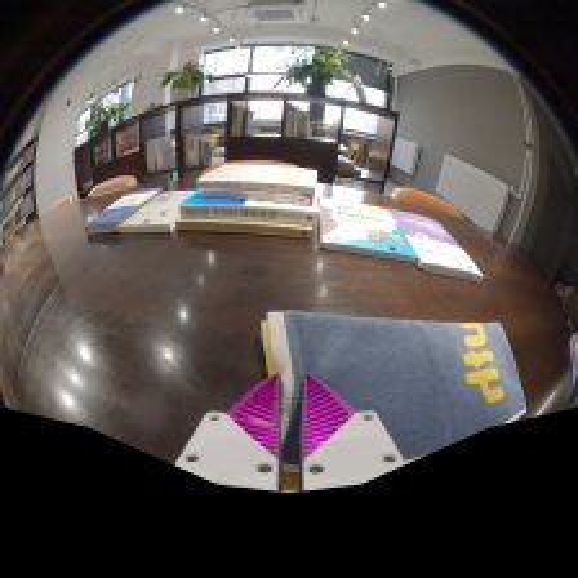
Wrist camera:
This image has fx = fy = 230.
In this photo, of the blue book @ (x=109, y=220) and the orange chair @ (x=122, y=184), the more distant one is the orange chair.
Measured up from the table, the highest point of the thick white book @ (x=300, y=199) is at 6 cm.
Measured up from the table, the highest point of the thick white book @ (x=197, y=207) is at 5 cm.
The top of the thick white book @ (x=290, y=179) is 8 cm above the table.
